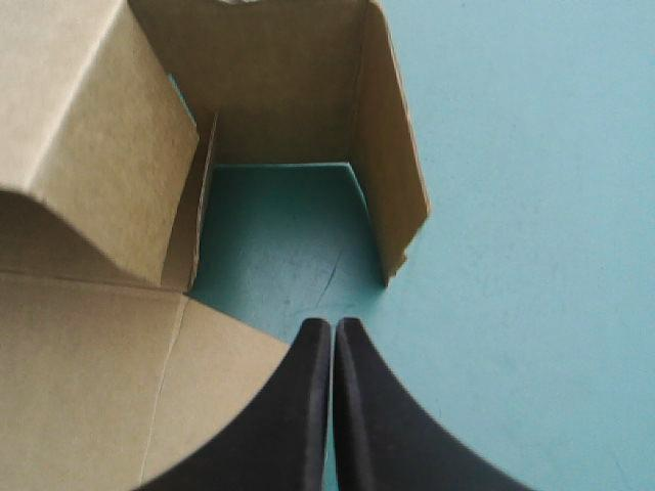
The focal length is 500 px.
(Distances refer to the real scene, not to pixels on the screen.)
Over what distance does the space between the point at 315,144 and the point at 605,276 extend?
0.23m

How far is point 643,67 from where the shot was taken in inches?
17.12

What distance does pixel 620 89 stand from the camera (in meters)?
0.43

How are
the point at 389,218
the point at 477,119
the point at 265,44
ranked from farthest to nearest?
the point at 477,119 > the point at 389,218 > the point at 265,44

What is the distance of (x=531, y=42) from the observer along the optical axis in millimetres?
442

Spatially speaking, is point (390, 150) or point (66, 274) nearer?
point (390, 150)

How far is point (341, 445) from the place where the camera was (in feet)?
0.32

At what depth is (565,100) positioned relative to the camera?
420 millimetres

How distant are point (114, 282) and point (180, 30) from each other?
0.18 m

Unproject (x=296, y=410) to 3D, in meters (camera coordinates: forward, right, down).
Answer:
(0.079, -0.005, 0.030)

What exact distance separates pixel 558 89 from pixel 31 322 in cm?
43.7

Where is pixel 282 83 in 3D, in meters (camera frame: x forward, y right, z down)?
(0.296, -0.025, -0.081)

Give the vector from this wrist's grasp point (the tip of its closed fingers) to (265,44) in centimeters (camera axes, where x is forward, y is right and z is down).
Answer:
(14.6, -3.3, -12.6)

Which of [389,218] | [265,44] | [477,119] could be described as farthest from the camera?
[477,119]

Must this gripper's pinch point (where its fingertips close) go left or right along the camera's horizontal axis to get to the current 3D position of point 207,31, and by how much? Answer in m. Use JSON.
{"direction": "left", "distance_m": 0.062}

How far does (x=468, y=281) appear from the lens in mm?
362

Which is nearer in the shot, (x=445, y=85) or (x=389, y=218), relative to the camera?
(x=389, y=218)

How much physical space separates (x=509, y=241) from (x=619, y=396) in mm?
123

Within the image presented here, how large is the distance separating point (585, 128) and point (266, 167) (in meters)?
0.26

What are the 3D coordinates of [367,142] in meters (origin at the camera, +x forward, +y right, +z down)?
(0.320, 0.026, -0.050)

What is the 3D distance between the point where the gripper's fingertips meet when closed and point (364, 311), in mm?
234

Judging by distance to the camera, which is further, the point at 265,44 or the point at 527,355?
the point at 527,355

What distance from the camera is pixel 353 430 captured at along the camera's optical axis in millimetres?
75

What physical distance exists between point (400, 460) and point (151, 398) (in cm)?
30.0

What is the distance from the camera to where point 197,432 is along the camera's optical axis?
1.051 ft

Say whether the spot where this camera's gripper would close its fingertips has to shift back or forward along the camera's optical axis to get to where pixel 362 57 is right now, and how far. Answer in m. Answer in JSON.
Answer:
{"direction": "forward", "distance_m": 0.155}

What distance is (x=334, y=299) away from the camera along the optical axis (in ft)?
1.17
